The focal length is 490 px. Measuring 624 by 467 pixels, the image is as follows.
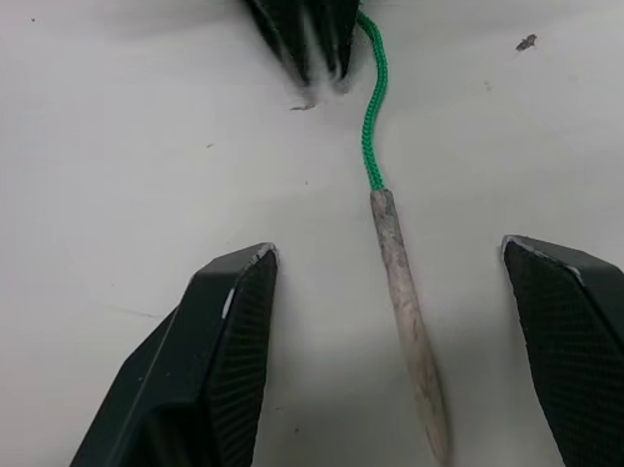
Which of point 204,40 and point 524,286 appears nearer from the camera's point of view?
point 524,286

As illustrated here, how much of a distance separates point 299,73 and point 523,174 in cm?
5.5

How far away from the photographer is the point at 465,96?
0.113 metres

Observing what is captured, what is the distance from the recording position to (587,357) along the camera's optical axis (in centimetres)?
7.1

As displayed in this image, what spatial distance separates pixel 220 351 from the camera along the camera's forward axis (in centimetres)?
6.6

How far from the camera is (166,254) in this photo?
3.91 inches

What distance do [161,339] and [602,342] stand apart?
6.2 centimetres

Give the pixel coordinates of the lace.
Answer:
[369,142]

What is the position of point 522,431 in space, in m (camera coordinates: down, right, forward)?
(0.035, 0.037, 0.085)

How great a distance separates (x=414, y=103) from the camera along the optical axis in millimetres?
112

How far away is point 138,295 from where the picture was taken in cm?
9.6

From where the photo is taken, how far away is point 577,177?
0.343 feet

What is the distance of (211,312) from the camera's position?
72mm

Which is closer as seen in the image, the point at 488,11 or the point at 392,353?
the point at 392,353

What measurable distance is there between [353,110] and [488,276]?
0.155 feet

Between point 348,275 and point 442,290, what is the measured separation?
19mm

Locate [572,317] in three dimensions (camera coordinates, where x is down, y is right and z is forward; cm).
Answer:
(1.4, 4.2, 7.6)
